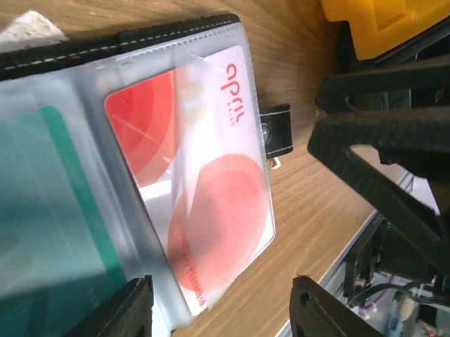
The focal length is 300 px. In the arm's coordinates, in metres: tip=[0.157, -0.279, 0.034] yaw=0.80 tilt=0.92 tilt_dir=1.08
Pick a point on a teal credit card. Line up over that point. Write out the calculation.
Teal credit card: pixel (35, 223)
Going straight down, the gripper lands at: (186, 281)
Error right in the picture ≈ -0.042 m
Error up in the picture ≈ 0.032 m
Picture right, in the arm's axes = (cos(yaw), sin(yaw)) = (cos(0.80), sin(0.80)) = (0.697, 0.717)
Picture up, in the arm's axes = (-sin(yaw), cos(yaw)) = (-0.717, 0.697)
Move = error right × picture right + error up × picture up = -0.042 × (0.697, 0.717) + 0.032 × (-0.717, 0.697) = (-0.052, -0.008) m
Goal = tip + move = (0.157, -0.279) + (-0.052, -0.008) = (0.105, -0.287) m
Distance to move = √((-0.052)² + (-0.008)²) = 0.053 m
Already lined up (within 0.02 m)? 0.053 ≥ 0.02, so no
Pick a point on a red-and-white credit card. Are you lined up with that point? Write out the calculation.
Red-and-white credit card: pixel (205, 161)
Going straight down, the gripper lands at: (186, 281)
Error right in the picture ≈ 0.008 m
Error up in the picture ≈ 0.040 m
Picture right, in the arm's axes = (cos(yaw), sin(yaw)) = (cos(0.80), sin(0.80)) = (0.697, 0.717)
Picture up, in the arm's axes = (-sin(yaw), cos(yaw)) = (-0.717, 0.697)
Move = error right × picture right + error up × picture up = 0.008 × (0.697, 0.717) + 0.040 × (-0.717, 0.697) = (-0.023, 0.034) m
Goal = tip + move = (0.157, -0.279) + (-0.023, 0.034) = (0.134, -0.245) m
Distance to move = √((-0.023)² + 0.034²) = 0.041 m
Lined up (within 0.02 m)? 0.041 ≥ 0.02, so no
